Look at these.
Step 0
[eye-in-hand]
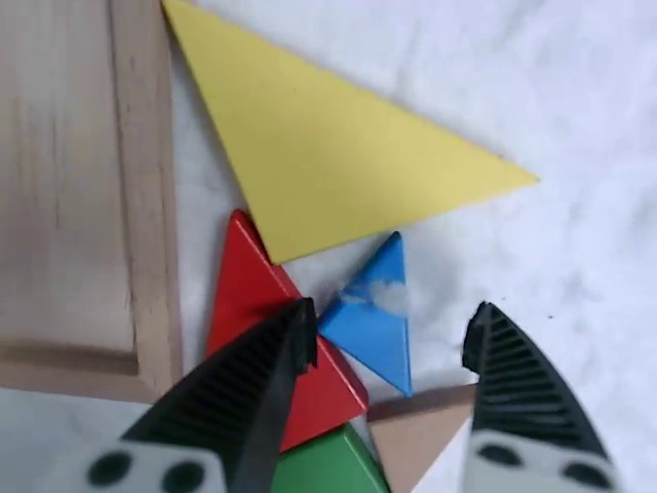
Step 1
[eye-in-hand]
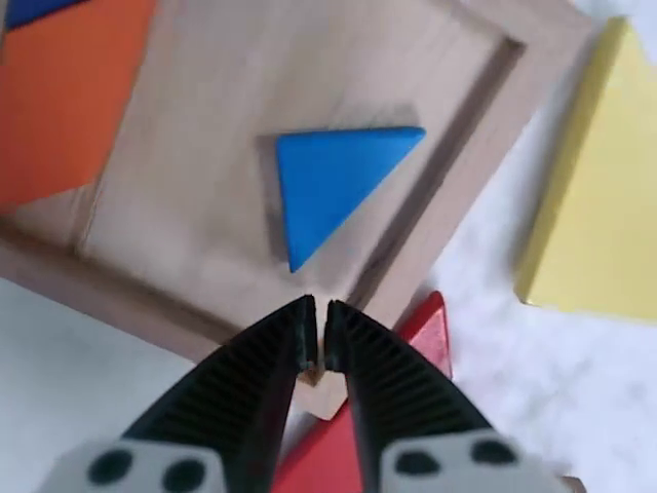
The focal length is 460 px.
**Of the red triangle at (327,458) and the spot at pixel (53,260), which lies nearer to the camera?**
spot at pixel (53,260)

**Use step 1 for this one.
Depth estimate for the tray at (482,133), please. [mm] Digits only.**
110

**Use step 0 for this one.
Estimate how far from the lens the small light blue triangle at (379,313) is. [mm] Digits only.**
124

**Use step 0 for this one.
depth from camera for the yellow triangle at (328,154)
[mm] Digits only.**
111

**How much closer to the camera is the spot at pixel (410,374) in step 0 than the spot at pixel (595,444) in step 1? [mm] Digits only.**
23

